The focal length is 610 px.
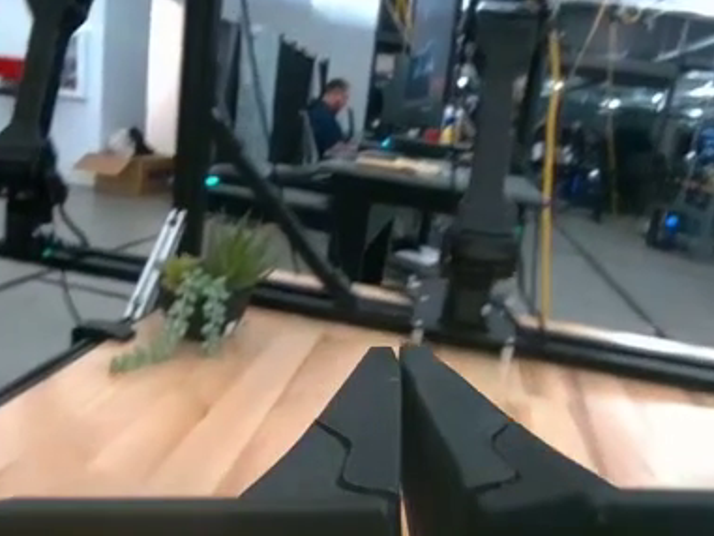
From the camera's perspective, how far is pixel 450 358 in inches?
27.56

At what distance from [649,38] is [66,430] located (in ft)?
20.718

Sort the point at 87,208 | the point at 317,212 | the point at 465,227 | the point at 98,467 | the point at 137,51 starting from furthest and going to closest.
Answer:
the point at 137,51 → the point at 87,208 → the point at 317,212 → the point at 465,227 → the point at 98,467

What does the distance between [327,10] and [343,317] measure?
5700 millimetres

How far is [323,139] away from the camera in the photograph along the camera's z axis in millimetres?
5027

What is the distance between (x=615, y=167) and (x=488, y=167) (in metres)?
5.684

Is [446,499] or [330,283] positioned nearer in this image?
[446,499]

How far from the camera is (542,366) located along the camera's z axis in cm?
71.6

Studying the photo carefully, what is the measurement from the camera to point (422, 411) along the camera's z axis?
3.14 inches

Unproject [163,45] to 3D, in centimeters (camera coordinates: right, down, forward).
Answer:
(-196.1, -225.0, 606.6)

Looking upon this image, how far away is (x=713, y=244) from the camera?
19.065ft

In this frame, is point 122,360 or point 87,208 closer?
point 122,360

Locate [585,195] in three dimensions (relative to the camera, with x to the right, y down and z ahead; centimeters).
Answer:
(221.3, -69.9, 594.8)

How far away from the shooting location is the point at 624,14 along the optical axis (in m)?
5.625

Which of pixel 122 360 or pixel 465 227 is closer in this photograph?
pixel 122 360

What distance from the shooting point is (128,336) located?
620 mm

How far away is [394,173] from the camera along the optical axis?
3.940 feet

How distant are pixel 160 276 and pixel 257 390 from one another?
191mm

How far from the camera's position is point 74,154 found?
5.810 meters

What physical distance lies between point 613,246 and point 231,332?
597.3cm

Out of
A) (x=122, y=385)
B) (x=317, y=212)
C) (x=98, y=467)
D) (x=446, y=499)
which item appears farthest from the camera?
(x=317, y=212)

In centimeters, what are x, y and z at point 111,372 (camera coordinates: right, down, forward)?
(-22.6, 9.5, 54.8)
